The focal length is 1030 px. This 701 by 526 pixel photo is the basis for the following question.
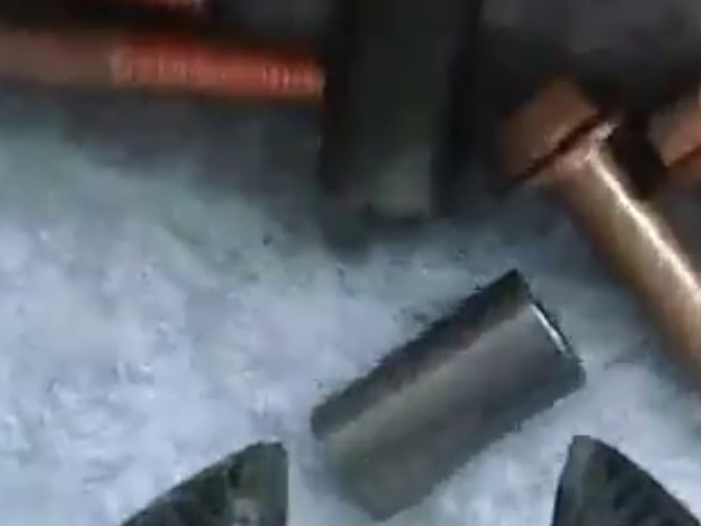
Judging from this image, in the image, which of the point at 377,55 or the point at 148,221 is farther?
the point at 148,221

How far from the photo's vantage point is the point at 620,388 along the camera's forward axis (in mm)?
141

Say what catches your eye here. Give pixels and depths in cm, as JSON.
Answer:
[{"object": "short black cylindrical sleeve", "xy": [445, 391], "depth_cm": 13.2}, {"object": "grey carpet", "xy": [134, 268], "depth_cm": 15.0}]

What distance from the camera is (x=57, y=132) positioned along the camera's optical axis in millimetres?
149

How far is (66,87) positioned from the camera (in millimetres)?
147

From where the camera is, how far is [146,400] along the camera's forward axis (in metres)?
0.152

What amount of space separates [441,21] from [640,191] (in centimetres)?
3.4

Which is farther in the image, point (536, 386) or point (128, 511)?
point (128, 511)

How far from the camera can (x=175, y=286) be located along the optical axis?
15.0 cm

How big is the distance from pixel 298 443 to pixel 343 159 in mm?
44

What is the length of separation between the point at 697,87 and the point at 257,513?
0.238 ft

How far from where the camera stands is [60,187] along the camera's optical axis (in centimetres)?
15.1

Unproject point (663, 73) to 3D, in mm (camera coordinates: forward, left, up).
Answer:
(137, -42, 25)

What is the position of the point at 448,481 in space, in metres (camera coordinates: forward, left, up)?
(0.146, -0.014, -0.031)

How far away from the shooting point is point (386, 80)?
0.422ft

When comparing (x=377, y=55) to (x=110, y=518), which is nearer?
(x=377, y=55)

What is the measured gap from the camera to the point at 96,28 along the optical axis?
0.466 ft

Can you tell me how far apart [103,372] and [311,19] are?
0.195ft
